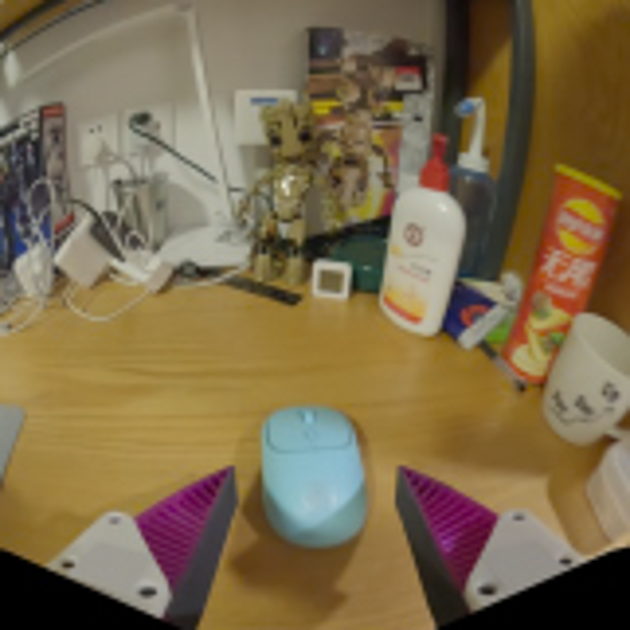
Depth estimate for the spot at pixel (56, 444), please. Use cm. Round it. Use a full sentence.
The distance between the lens and the spot at pixel (56, 444) is 21cm.
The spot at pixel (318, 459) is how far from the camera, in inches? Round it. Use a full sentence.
The spot at pixel (318, 459) is at a depth of 8in.
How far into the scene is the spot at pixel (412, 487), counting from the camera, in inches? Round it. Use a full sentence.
The spot at pixel (412, 487) lies at roughly 5in from the camera.
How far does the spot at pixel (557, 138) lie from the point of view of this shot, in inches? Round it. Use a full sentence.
The spot at pixel (557, 138) has a depth from the camera of 11in.
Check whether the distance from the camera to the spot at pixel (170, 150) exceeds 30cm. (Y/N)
Y
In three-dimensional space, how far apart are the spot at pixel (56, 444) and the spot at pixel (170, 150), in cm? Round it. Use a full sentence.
The spot at pixel (56, 444) and the spot at pixel (170, 150) are 40cm apart.
